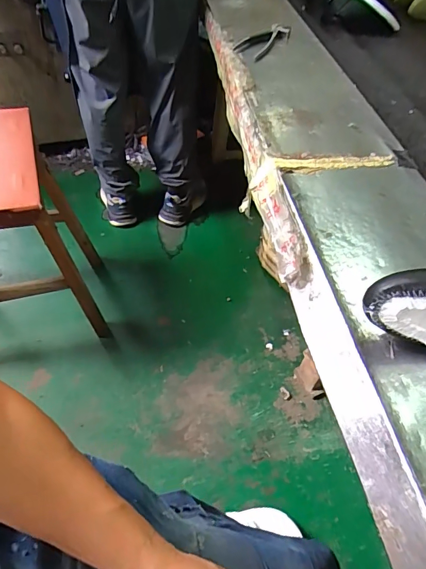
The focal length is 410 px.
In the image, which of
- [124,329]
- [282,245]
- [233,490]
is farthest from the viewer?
[124,329]

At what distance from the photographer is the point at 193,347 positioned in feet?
3.931

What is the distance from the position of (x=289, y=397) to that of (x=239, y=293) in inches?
14.68

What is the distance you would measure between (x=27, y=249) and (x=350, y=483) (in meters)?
1.162

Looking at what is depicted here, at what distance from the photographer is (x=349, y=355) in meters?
0.414

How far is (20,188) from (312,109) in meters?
0.564

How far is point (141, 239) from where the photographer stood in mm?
1483

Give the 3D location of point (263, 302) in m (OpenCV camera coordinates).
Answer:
(0.164, 0.057, 1.332)

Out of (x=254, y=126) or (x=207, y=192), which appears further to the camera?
(x=207, y=192)

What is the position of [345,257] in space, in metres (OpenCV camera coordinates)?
(0.160, -0.033, 0.499)

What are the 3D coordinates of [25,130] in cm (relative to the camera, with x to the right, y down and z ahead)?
(-41.0, -33.5, 90.3)

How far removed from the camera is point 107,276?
1334mm

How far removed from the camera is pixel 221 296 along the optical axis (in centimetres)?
132.2

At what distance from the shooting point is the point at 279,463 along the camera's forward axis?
100.9 cm

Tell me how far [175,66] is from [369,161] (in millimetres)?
772

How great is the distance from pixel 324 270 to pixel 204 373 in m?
0.728

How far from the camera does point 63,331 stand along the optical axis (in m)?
1.243

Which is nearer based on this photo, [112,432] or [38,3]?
[112,432]

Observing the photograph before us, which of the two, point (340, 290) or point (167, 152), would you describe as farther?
point (167, 152)

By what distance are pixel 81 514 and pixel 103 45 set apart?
44.73 inches

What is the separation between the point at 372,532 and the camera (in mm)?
931

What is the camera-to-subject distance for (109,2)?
1.033 meters

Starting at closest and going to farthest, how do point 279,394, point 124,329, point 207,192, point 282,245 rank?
point 282,245, point 279,394, point 124,329, point 207,192
